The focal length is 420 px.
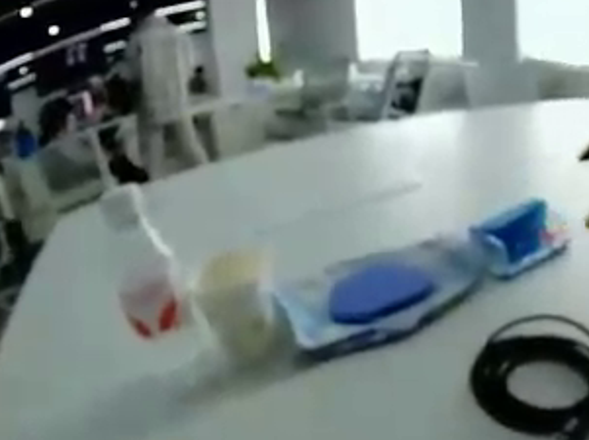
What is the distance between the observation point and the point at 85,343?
445 millimetres

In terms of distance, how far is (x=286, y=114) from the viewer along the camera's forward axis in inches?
134.21

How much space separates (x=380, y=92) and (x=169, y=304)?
2.729 metres

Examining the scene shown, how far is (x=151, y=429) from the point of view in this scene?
303mm

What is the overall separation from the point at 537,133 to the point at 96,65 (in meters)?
3.043

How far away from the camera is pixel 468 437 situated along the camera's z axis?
232 millimetres

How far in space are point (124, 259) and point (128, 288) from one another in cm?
2.2

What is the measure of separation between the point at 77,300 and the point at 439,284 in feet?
1.653

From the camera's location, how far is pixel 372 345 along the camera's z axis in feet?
1.135

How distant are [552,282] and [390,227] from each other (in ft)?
0.795

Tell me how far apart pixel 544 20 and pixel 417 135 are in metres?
2.127

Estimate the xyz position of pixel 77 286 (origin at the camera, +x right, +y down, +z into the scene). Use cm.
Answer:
(-35.5, 8.8, 59.5)

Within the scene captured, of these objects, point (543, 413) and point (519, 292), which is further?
point (519, 292)

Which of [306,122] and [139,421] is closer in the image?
[139,421]

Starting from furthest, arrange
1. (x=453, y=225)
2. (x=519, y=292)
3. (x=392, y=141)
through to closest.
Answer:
(x=392, y=141) > (x=453, y=225) > (x=519, y=292)

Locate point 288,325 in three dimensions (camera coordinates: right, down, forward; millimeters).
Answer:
(-8, 101, 394)

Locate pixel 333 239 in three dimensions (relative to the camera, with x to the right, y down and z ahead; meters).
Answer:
(0.053, 0.027, 0.563)

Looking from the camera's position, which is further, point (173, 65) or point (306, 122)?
point (306, 122)

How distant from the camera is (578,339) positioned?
0.285 metres

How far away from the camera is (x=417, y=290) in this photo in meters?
0.390

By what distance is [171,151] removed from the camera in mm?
2897

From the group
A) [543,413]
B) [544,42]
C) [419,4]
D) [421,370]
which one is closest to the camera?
[543,413]

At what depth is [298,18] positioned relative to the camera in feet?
18.400
